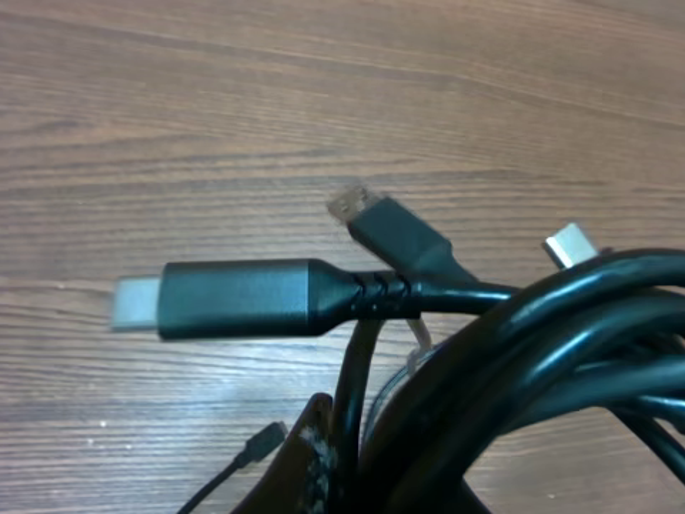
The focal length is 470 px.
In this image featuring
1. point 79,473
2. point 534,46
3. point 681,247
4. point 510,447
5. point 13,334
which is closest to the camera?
point 79,473

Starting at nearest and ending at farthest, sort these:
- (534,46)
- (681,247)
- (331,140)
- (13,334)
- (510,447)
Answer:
(13,334), (510,447), (331,140), (681,247), (534,46)

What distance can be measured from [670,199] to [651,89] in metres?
0.15

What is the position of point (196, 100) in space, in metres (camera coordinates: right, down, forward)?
(-0.113, -0.122, 0.368)

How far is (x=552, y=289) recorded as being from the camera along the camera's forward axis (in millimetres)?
69

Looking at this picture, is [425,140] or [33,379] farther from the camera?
[425,140]

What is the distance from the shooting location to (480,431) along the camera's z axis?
0.07m

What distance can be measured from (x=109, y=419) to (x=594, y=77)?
0.54 m

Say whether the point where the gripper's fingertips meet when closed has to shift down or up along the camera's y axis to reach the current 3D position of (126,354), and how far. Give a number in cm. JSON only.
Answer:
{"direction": "down", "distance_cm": 2.5}

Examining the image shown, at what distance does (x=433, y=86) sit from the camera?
1.396 ft

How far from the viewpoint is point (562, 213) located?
1.308 feet

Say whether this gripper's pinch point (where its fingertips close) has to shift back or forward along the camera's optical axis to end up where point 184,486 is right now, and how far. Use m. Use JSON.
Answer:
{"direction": "forward", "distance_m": 0.172}

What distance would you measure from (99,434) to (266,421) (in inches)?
3.63

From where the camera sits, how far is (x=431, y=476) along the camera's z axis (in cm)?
6.2

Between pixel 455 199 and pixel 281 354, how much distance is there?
0.19 m

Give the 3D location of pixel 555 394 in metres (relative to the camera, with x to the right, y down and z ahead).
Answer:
(0.032, 0.021, 0.068)

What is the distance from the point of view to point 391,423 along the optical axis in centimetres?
7.6

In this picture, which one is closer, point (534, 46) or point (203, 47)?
point (203, 47)

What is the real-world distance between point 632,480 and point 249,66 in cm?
43.6

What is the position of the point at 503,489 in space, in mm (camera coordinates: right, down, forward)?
(107, 154, 299)

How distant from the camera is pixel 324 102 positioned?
1.289 feet

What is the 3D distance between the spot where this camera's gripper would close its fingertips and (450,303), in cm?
2.9

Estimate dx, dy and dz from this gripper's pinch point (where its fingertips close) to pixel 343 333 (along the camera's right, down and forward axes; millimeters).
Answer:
(-5, 18, 223)

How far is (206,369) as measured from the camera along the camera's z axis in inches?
11.56

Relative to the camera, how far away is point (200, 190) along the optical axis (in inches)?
13.37

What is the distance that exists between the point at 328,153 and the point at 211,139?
0.293 ft

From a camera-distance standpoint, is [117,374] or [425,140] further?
[425,140]
